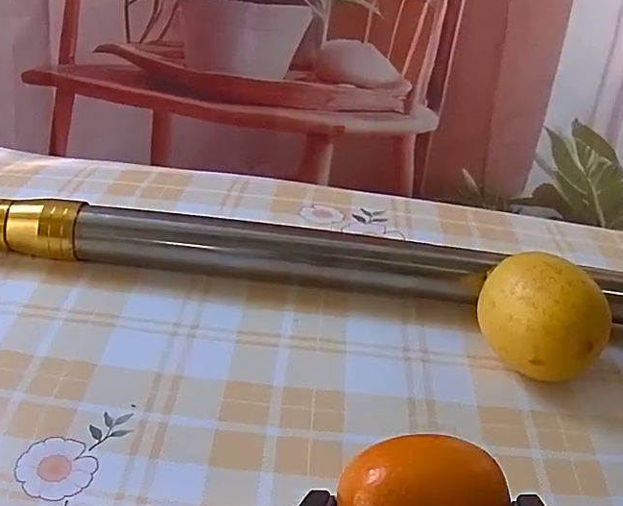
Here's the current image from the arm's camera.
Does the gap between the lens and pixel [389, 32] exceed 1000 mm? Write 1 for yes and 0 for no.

0

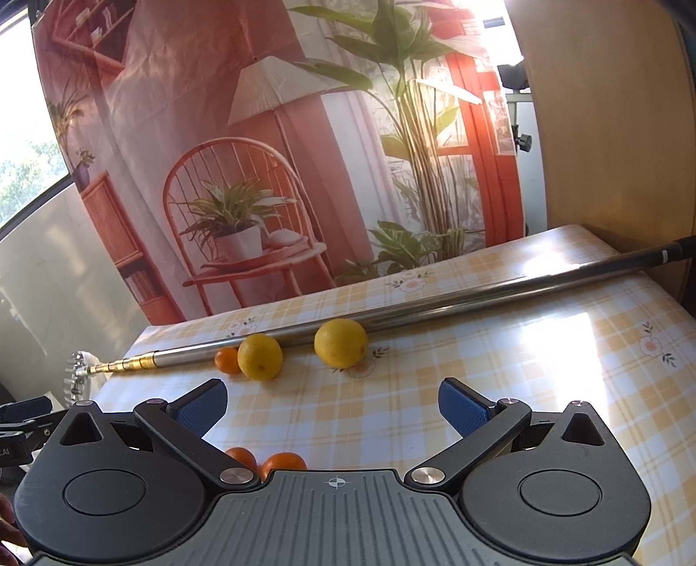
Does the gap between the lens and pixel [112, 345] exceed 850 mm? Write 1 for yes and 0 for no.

1

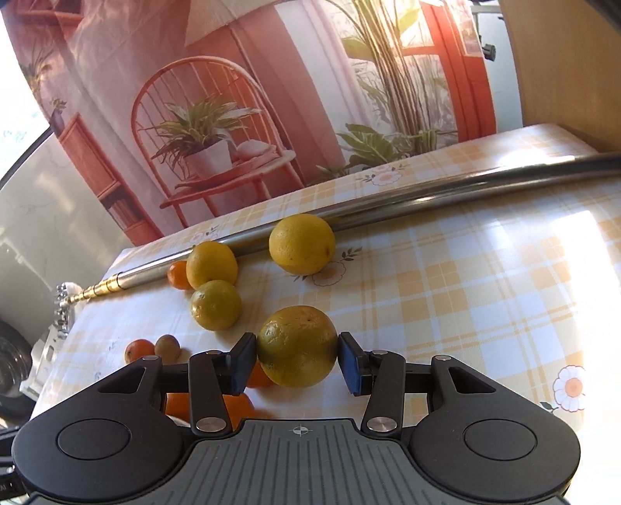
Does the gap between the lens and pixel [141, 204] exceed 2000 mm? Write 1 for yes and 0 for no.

0

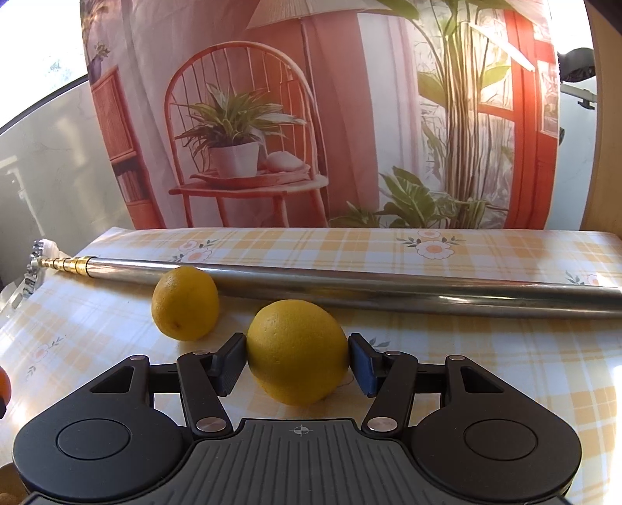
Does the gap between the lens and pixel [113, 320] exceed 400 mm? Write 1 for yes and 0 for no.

0

